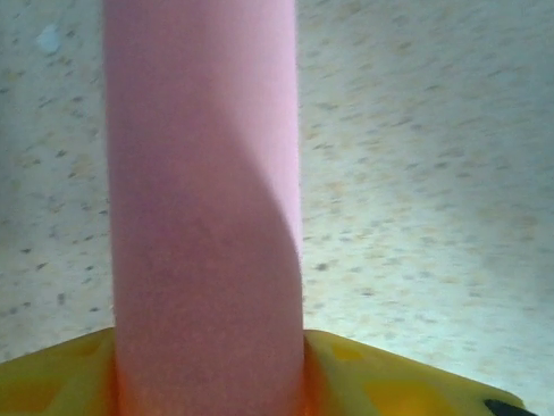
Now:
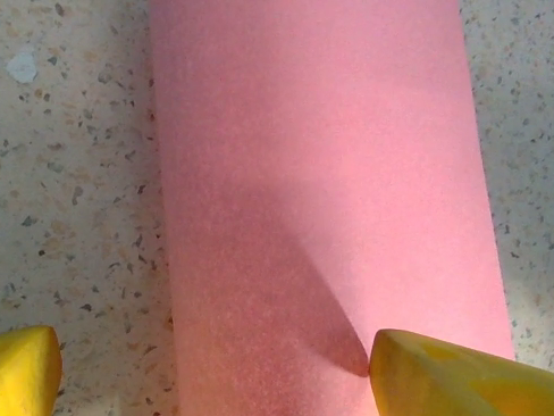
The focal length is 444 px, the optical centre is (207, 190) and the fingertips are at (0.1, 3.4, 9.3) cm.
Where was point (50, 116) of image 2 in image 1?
[71, 76]
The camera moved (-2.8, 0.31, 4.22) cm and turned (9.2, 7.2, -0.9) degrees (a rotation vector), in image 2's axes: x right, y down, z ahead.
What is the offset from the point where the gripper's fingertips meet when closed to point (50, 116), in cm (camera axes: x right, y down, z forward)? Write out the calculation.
Same point in image 1: (71, 76)
Lens distortion: small
Without the rotation = (71, 76) rotated by (-9.2, -7.2, 0.9) degrees = (13, 144)
Shift in x = 13 - 50 = -37 px
Pixels from centre = 13 - 207 = -194 px
Depth = (focal length * move right - pixels from centre * move ahead) / shift = (444 * (-2.8) - (-194) * 4.22) / (-37) = (-1243.2 - (-818.68)) / (-37) = -424.52 / (-37) = 11.5 cm
Right of the camera = (x - centre x) * depth / focal length = (50 - 207) * 11.5 / 444 = -4.1 cm
Down from the camera = (y - centre y) * depth / focal length = (116 - 190) * 11.5 / 444 = -1.9 cm
Offset = (right, down, depth) - fingertips = (-4.1, -1.9, 11.5) - (0.1, 3.4, 9.3) = (-4.2, -5.3, 2.2) cm
Between the fingers? no
